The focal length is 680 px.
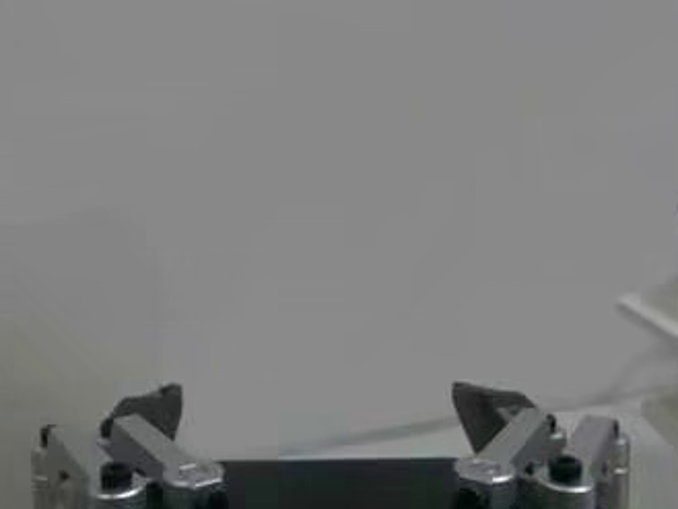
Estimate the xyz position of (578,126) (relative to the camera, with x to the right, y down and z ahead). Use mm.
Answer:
(205, -111, 598)

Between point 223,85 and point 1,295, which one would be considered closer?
point 223,85

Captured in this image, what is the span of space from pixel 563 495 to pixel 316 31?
1.604ft

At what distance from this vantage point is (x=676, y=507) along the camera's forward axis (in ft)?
1.585

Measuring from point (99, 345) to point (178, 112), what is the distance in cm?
23.7

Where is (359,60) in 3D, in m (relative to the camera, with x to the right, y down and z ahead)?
(0.017, -0.167, 0.582)

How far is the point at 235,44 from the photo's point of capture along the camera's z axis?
0.577 metres

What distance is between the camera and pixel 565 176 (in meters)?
0.608

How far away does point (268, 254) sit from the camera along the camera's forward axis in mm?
622

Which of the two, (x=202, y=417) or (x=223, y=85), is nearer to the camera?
(x=223, y=85)

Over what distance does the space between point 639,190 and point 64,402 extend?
57.4cm

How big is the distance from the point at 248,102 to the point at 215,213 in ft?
0.343

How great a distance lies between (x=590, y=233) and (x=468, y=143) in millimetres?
137

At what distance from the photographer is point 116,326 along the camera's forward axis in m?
0.637

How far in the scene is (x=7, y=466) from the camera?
671 mm

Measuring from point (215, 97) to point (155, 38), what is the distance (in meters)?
0.073

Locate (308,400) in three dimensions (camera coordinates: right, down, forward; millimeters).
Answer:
(-31, 141, 658)

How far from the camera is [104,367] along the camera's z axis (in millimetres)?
647

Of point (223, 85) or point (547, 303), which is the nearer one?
point (223, 85)

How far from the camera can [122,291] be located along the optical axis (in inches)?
24.75

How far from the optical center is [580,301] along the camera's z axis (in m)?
0.638
